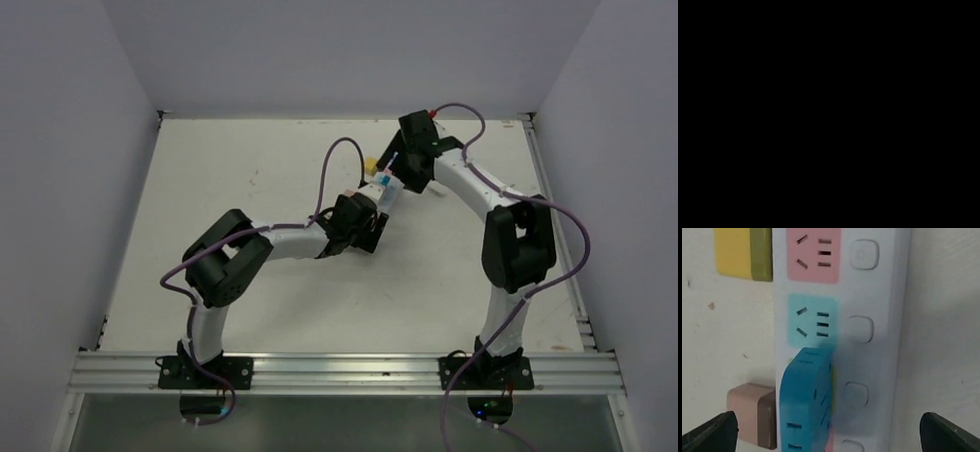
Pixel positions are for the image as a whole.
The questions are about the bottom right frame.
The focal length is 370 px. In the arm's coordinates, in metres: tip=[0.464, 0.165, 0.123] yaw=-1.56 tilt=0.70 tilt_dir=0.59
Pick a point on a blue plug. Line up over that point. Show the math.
Blue plug: pixel (806, 405)
Spot straight below the gripper: (885, 371)
Gap right in the image ≈ -0.025 m
Gap up in the image ≈ -0.007 m
Image right, in the arm's axes = (cos(yaw), sin(yaw)) = (cos(-1.56), sin(-1.56)) = (0.011, -1.000)
Image up, in the arm's axes = (-sin(yaw), cos(yaw)) = (1.000, 0.011)
Move = gap right × image right + gap up × image up = -0.025 × (0.011, -1.000) + (-0.007) × (1.000, 0.011) = (-0.007, 0.025) m
Goal = tip + move = (0.464, 0.165) + (-0.007, 0.025) = (0.457, 0.190) m
Distance to move = √((-0.007)² + 0.025²) = 0.026 m
Lined up before the move (within 0.02 m)? 0.026 ≥ 0.02, so no
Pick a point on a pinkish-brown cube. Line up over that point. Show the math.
Pinkish-brown cube: pixel (752, 414)
Spot straight below the gripper: (885, 371)
Gap right in the image ≈ -0.105 m
Gap up in the image ≈ -0.049 m
Image right, in the arm's axes = (cos(yaw), sin(yaw)) = (cos(-1.56), sin(-1.56)) = (0.011, -1.000)
Image up, in the arm's axes = (-sin(yaw), cos(yaw)) = (1.000, 0.011)
Move = gap right × image right + gap up × image up = -0.105 × (0.011, -1.000) + (-0.049) × (1.000, 0.011) = (-0.050, 0.104) m
Goal = tip + move = (0.464, 0.165) + (-0.050, 0.104) = (0.414, 0.269) m
Distance to move = √((-0.050)² + 0.104²) = 0.115 m
Lined up before the move (within 0.02 m)? 0.115 ≥ 0.02, so no
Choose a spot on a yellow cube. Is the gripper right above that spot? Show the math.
Yellow cube: pixel (741, 246)
Spot straight below the gripper: (885, 371)
Gap right in the image ≈ -0.093 m
Gap up in the image ≈ 0.072 m
Image right, in the arm's axes = (cos(yaw), sin(yaw)) = (cos(-1.56), sin(-1.56)) = (0.011, -1.000)
Image up, in the arm's axes = (-sin(yaw), cos(yaw)) = (1.000, 0.011)
Move = gap right × image right + gap up × image up = -0.093 × (0.011, -1.000) + 0.072 × (1.000, 0.011) = (0.071, 0.094) m
Goal = tip + move = (0.464, 0.165) + (0.071, 0.094) = (0.535, 0.259) m
Distance to move = √(0.071² + 0.094²) = 0.118 m
Lined up (within 0.02 m)? 0.118 ≥ 0.02, so no
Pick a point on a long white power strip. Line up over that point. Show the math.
Long white power strip: pixel (891, 288)
Spot straight below the gripper: (885, 371)
Gap right in the image ≈ 0.003 m
Gap up in the image ≈ 0.048 m
Image right, in the arm's axes = (cos(yaw), sin(yaw)) = (cos(-1.56), sin(-1.56)) = (0.011, -1.000)
Image up, in the arm's axes = (-sin(yaw), cos(yaw)) = (1.000, 0.011)
Move = gap right × image right + gap up × image up = 0.003 × (0.011, -1.000) + 0.048 × (1.000, 0.011) = (0.048, -0.002) m
Goal = tip + move = (0.464, 0.165) + (0.048, -0.002) = (0.512, 0.163) m
Distance to move = √(0.048² + (-0.002)²) = 0.048 m
Lined up before the move (within 0.02 m)? 0.048 ≥ 0.02, so no
